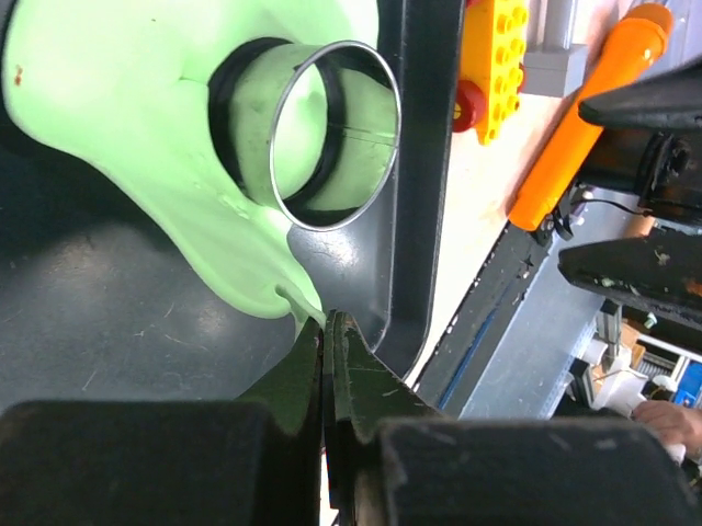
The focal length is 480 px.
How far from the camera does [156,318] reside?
18.3 cm

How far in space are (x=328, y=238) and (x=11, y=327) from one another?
0.470ft

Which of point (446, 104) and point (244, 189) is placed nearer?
point (244, 189)

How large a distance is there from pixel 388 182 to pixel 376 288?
0.068 m

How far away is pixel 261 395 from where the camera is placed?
85 millimetres

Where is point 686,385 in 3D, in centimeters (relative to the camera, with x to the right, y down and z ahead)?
(242.6, 88.7, 350.0)

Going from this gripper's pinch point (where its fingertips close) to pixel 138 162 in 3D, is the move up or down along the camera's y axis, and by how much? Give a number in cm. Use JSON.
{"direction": "up", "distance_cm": 5.1}

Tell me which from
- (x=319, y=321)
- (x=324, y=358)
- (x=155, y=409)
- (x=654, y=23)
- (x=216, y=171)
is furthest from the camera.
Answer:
(x=654, y=23)

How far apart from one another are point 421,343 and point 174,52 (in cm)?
23.1

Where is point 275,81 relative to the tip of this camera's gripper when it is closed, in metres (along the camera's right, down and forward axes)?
(-0.020, -0.081, 0.010)

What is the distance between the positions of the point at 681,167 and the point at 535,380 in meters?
0.371

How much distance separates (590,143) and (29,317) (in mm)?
420

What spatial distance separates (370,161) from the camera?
20.7 cm

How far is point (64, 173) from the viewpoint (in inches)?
5.53

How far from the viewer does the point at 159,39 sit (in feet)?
0.479

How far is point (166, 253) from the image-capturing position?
0.578 feet

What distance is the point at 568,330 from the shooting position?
2.367 feet

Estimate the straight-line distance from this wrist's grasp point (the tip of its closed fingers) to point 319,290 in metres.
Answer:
0.106

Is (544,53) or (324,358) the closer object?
(324,358)

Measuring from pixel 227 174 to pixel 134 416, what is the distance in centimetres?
14.9

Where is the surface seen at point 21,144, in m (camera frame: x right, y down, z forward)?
(-0.094, -0.034, 0.130)

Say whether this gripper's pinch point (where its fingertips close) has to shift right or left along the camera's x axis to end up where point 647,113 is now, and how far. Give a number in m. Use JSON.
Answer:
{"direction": "right", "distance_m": 0.082}

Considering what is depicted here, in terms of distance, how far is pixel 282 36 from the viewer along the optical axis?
18.2 cm

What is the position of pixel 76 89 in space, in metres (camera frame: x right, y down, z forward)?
(-0.079, -0.050, 0.131)

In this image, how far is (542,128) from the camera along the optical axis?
1.333 ft

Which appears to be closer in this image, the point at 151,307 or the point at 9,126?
the point at 9,126

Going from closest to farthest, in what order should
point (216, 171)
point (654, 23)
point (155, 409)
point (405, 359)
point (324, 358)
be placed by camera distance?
point (155, 409)
point (324, 358)
point (216, 171)
point (405, 359)
point (654, 23)
